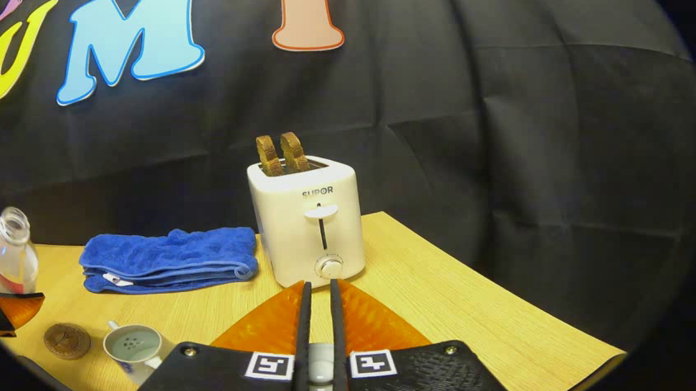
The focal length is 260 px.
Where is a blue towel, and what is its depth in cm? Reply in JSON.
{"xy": [178, 262], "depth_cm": 30.9}
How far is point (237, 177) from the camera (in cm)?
45.4
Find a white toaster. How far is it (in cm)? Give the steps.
Pixel: (306, 202)
Endpoints: (258, 229), (360, 213)
Size in the image = sqrt((360 - 258)^2 + (229 - 213)^2) = 103 px
Physical size ≈ 11.2 cm
Depth = focal length * physical size / size in the image = 260 * 11.2 / 103 = 28.3 cm
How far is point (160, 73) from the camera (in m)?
0.366
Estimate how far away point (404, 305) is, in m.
0.227
